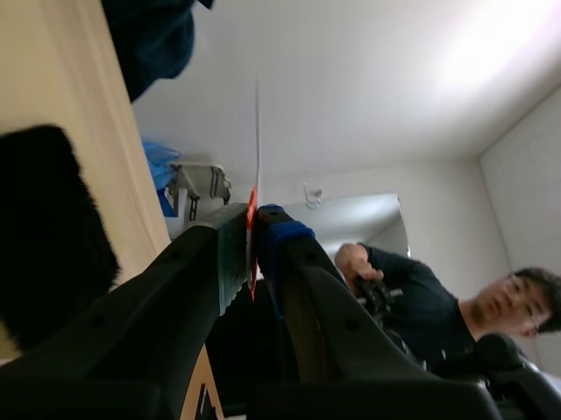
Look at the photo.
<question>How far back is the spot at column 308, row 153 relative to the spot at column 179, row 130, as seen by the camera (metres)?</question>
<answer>0.39 meters.</answer>
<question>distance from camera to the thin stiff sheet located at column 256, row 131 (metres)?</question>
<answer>1.89 meters.</answer>
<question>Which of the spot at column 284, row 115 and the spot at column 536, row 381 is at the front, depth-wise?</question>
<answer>The spot at column 536, row 381.</answer>
